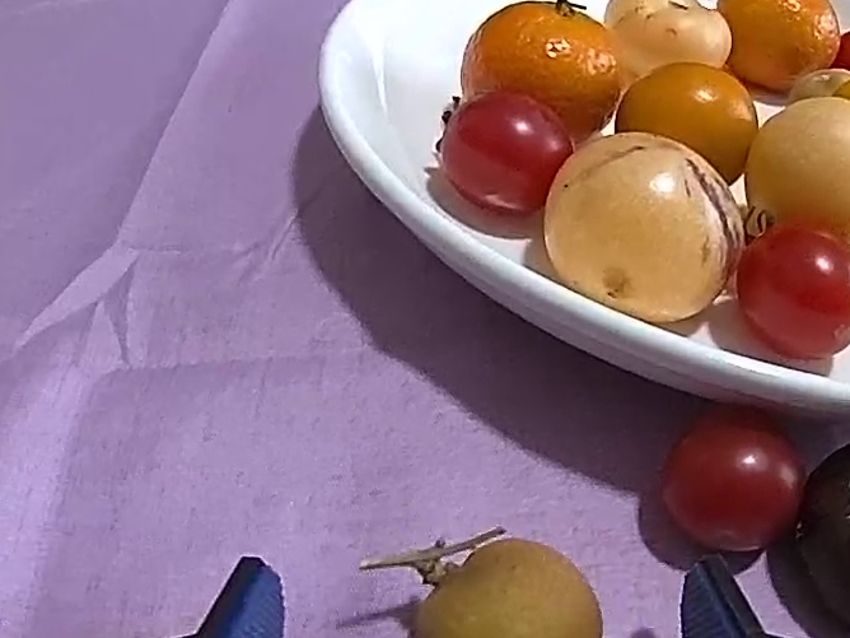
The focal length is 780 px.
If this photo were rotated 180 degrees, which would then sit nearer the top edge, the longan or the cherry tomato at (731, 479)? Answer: the longan
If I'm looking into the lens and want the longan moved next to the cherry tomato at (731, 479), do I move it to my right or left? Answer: left
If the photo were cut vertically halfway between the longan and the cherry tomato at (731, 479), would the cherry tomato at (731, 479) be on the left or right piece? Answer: right
